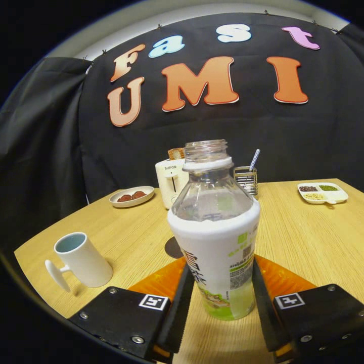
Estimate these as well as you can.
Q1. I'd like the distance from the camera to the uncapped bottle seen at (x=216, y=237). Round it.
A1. approx. 8 cm

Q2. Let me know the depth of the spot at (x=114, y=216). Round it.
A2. approx. 52 cm

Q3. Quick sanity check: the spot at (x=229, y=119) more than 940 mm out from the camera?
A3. no

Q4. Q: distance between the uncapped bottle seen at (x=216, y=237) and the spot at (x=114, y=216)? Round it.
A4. approx. 52 cm

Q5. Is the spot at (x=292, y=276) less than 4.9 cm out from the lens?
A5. no

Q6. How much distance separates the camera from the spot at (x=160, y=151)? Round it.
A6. approx. 78 cm

